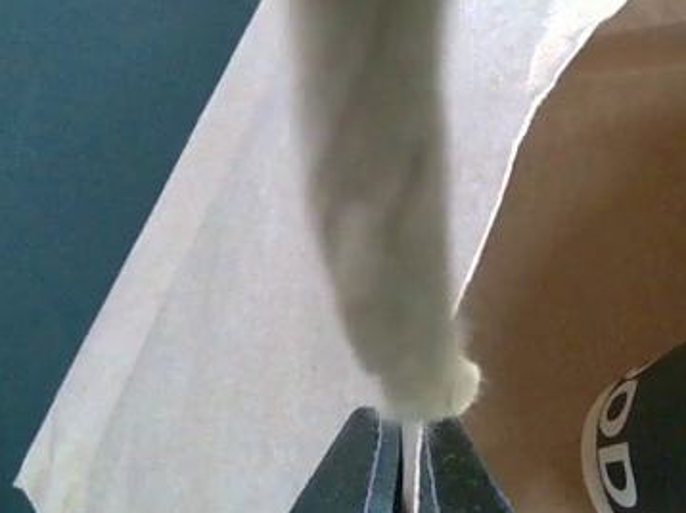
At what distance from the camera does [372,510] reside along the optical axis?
68 millimetres

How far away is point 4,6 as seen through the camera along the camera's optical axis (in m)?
0.49

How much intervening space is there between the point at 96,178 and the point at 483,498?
1.377 ft

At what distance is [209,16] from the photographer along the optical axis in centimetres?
46.8

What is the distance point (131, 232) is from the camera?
439 millimetres

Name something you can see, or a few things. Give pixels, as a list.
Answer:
- paper bag [234, 356]
- twine handle [380, 106]

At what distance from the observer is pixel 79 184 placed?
0.45m

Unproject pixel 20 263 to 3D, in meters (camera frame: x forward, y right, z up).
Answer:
(0.446, -0.184, -0.003)

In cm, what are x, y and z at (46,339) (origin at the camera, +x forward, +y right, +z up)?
(43.2, -16.2, -4.5)

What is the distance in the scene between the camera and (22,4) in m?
0.49

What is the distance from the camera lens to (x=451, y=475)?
73 mm

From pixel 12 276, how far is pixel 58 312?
3.8 centimetres

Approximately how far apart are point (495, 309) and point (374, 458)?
315mm

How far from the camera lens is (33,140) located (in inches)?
18.28
